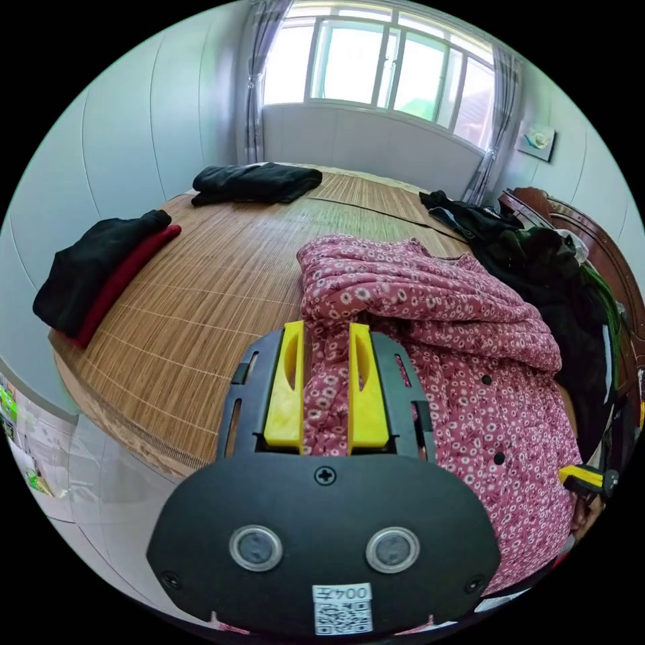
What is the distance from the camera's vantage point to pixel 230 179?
0.548 meters

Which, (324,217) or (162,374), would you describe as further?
(324,217)

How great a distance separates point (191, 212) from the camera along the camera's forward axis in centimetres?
52.8

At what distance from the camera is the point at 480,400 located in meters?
0.203

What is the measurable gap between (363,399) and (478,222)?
92.7 centimetres

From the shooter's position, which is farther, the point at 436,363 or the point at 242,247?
the point at 242,247

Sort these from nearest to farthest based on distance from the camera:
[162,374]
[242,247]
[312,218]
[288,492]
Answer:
1. [288,492]
2. [162,374]
3. [242,247]
4. [312,218]

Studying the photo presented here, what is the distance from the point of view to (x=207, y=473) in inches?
1.64

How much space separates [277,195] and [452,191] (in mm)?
2264

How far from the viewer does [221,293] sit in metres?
0.309

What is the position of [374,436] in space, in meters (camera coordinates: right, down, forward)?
(0.019, 0.040, 0.062)

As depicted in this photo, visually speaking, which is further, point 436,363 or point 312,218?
point 312,218

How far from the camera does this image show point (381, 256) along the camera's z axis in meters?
0.266

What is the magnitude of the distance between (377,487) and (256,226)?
57.6 cm

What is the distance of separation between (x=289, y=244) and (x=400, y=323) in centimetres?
31.8

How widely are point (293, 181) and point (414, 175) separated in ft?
6.159

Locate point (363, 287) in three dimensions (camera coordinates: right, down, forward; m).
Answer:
(0.041, -0.043, 0.191)

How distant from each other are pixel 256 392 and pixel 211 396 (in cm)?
18.2

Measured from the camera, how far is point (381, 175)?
1.624 m

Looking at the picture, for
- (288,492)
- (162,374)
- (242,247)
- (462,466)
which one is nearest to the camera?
(288,492)

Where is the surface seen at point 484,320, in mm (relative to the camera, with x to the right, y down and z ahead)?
(243, -14, 226)

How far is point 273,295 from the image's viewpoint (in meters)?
0.318

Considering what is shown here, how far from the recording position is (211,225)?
0.464m
